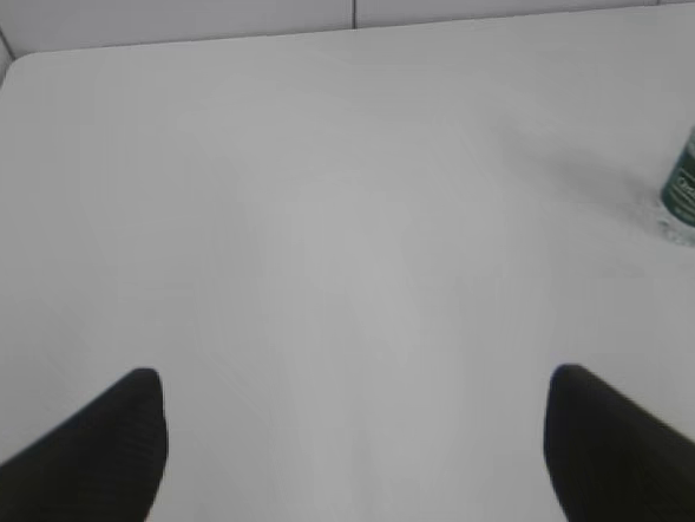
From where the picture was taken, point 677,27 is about 0.704 m away.
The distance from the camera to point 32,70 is 0.664 m.
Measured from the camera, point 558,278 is 0.463 m away.
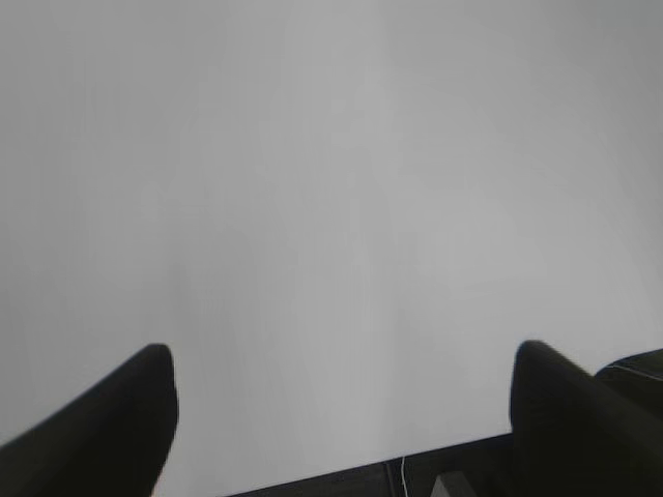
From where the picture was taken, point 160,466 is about 0.111 m away.
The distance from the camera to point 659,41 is 0.315 m.
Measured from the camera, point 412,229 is 0.312 m away.
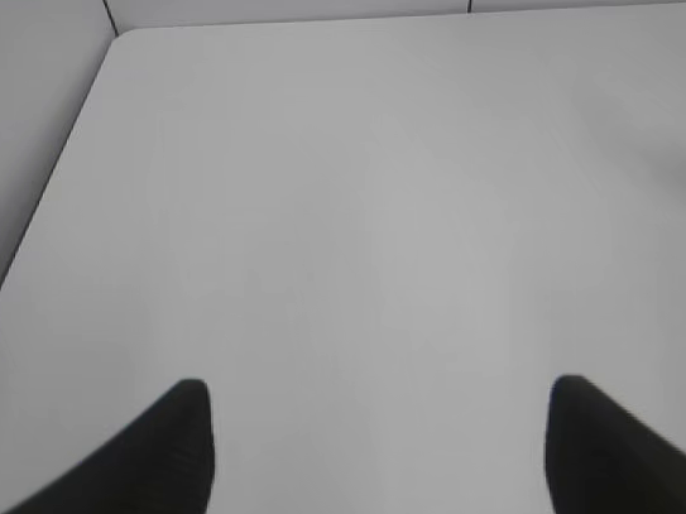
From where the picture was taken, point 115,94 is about 0.654 m away.
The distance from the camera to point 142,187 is 0.555 m.
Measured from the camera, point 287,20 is 0.724 m away.
